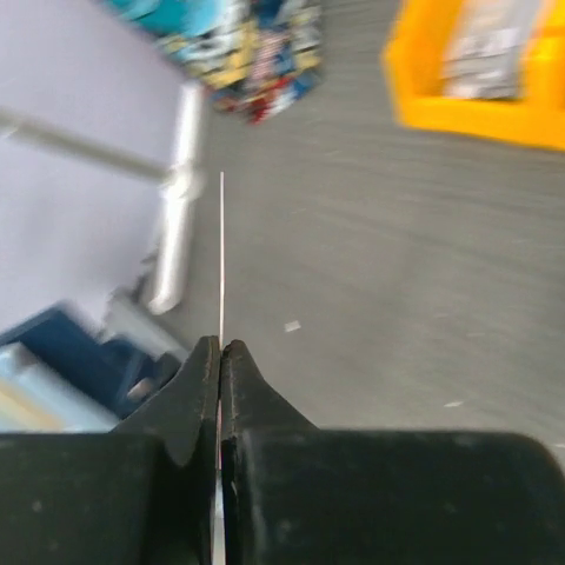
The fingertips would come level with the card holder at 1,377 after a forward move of six centimetres.
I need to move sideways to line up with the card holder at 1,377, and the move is twelve centimetres left.
